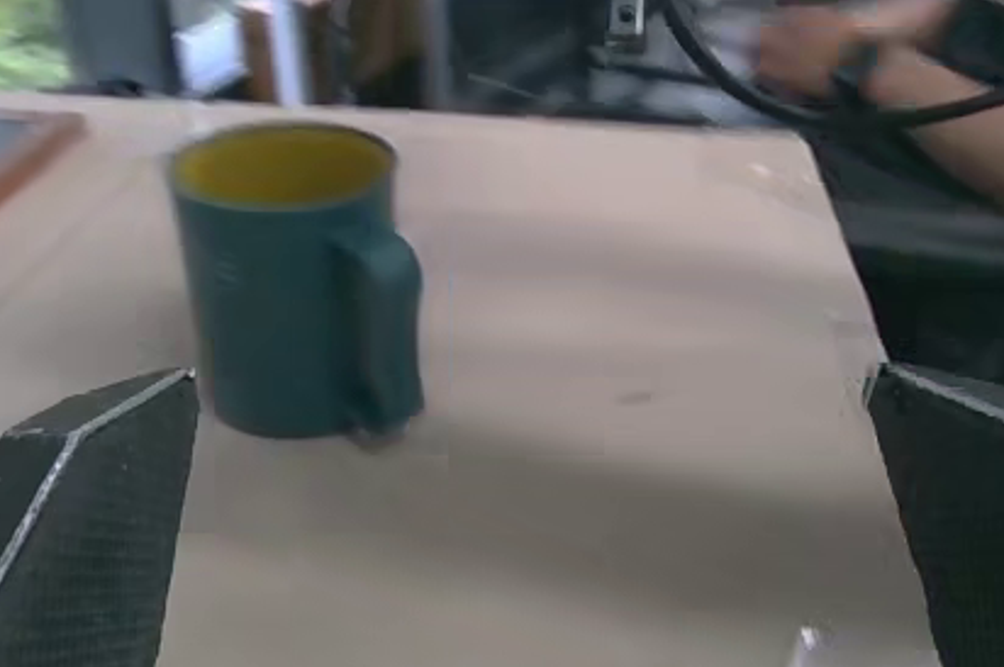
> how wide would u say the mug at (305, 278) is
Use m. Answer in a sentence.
To grasp the mug at (305, 278), the gripper must open about 0.076m.
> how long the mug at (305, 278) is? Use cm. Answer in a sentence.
Measured end to end, the mug at (305, 278) is approximately 11.3cm.
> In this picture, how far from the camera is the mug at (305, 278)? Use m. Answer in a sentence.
The mug at (305, 278) appears at a camera distance of 0.306m.
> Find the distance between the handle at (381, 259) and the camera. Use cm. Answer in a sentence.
The handle at (381, 259) appears at a camera distance of 30.1cm.
